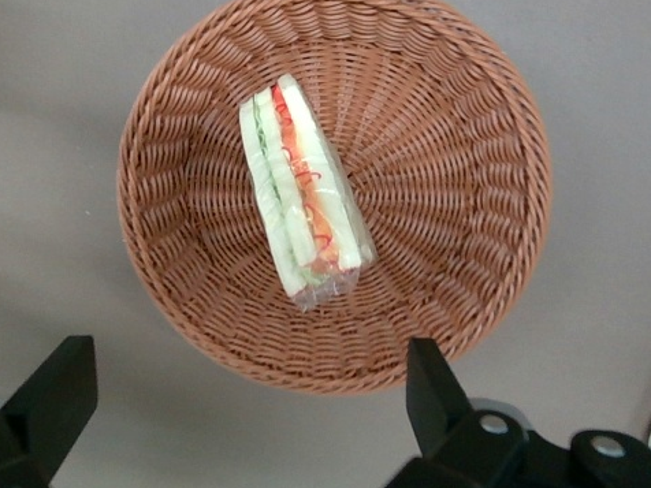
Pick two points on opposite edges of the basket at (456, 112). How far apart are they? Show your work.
Actual size ≈ 29.2 cm
Edges: (140, 275), (528, 91)
Apparent size = √((528 − 140)² + (275 − 91)²) = 429 px
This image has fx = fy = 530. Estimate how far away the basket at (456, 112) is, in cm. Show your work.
Depth = focal length × actual size ÷ apparent size = 530 × 29.2 ÷ 429 = 36.1 cm
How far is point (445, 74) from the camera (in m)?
0.371
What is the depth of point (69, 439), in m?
0.132
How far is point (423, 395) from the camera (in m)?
0.127
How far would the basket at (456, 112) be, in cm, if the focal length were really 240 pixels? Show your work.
Depth = focal length × actual size ÷ apparent size = 240 × 29.2 ÷ 429 = 16.3 cm
